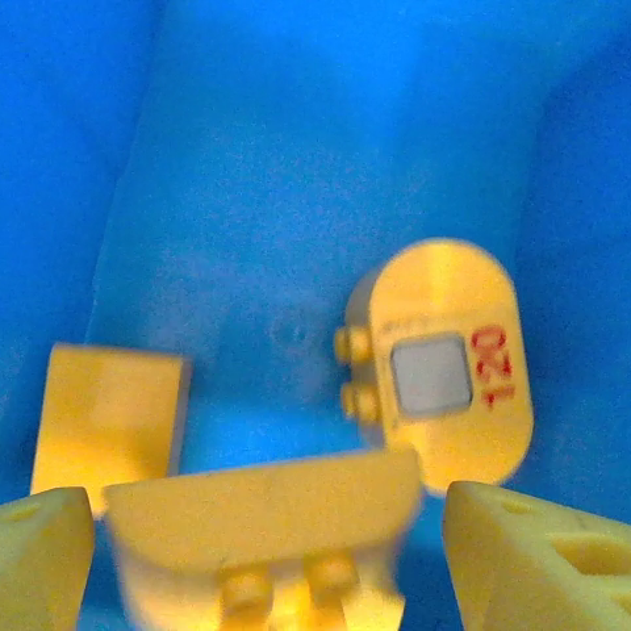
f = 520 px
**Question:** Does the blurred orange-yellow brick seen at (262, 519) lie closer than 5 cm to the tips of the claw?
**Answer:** yes

